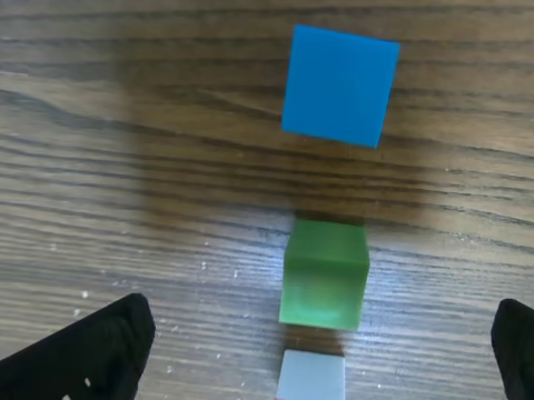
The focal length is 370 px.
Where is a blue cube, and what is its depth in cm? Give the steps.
Pixel: (342, 62)
Endpoints: (328, 138), (347, 35)
Span in pixels = √((347 − 328)² + (138 − 35)²) = 105 px
Actual span ≈ 2.5 cm
Distance from the camera = focal length × actual span / span in pixels = 370 × 2.5 / 105 = 8.8 cm
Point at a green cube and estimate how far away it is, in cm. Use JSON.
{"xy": [327, 262], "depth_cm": 10.9}
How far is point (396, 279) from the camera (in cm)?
14.1
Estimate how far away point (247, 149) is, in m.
0.126
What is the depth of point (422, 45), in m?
0.111
